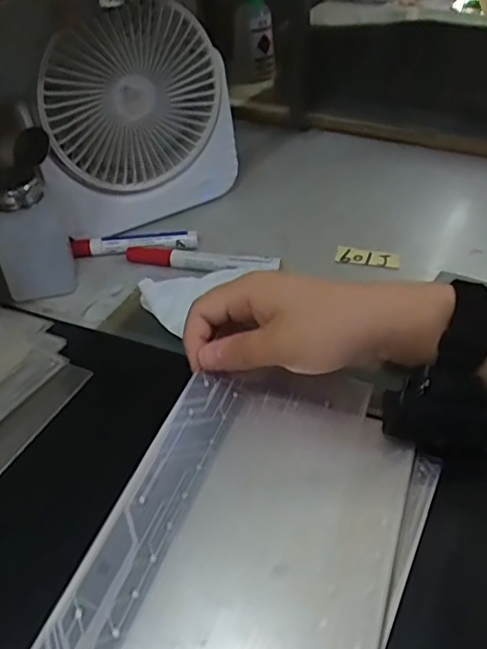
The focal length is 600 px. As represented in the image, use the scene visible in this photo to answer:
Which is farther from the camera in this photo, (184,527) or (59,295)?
(59,295)

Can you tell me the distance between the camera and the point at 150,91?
20.86 inches

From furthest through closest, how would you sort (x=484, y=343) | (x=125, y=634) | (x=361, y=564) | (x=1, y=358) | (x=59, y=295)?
(x=59, y=295)
(x=1, y=358)
(x=484, y=343)
(x=361, y=564)
(x=125, y=634)

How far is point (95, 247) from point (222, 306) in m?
0.229

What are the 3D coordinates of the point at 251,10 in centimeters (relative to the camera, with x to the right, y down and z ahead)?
(1.1, -43.5, 82.5)

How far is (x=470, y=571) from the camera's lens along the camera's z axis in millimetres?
320

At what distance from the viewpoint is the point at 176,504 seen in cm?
32.6

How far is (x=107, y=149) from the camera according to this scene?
1.839 feet

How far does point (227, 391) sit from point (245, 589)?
0.118m

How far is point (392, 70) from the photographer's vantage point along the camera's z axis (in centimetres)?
79.2

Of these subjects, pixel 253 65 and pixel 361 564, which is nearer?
pixel 361 564

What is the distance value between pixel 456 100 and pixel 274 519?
0.647 m

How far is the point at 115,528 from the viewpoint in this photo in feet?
1.017

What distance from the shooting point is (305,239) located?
21.93 inches

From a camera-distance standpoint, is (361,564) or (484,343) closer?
(361,564)

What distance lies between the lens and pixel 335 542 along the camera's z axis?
32.3cm

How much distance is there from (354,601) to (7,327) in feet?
1.023

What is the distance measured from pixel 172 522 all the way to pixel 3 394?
156mm

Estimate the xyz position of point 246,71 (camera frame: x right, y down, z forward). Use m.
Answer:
(0.005, -0.390, 0.921)

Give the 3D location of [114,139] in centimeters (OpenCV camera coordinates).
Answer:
(-11.8, -17.0, 55.3)

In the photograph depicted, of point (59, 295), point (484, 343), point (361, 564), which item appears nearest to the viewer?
point (361, 564)

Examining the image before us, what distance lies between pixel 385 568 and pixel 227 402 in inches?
5.16

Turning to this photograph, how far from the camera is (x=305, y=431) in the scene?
0.378 meters
